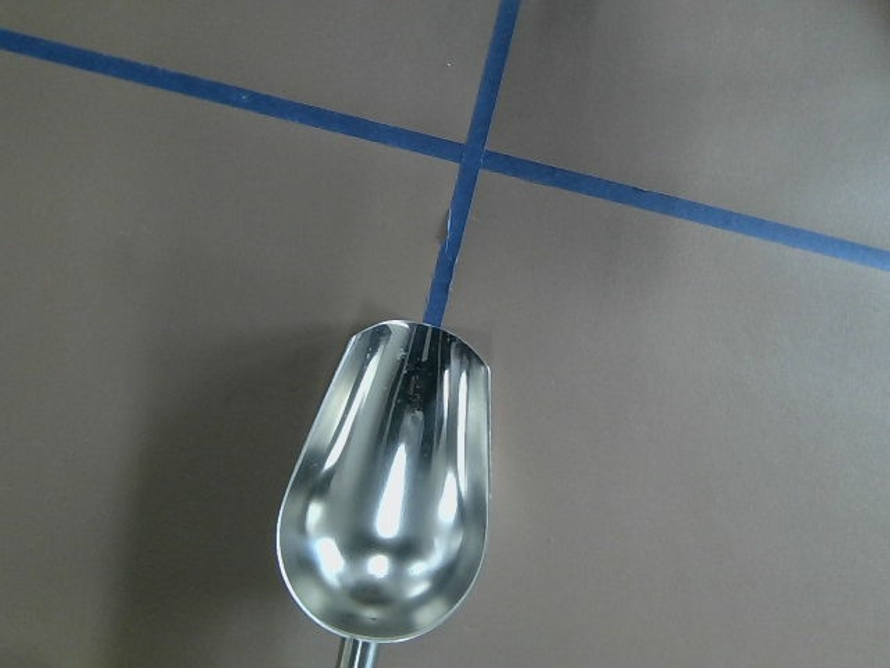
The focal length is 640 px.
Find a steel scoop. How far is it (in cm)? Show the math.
Pixel: (384, 507)
Opposite edges: (343, 635), (455, 336)
Apparent size = sqrt((455 - 343)^2 + (635 - 336)^2) = 319 px
Actual size ≈ 15.1 cm
Depth = focal length * actual size / apparent size = 640 * 15.1 / 319 = 30.3 cm
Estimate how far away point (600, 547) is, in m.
0.349
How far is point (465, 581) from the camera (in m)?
0.306
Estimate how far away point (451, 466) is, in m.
0.317
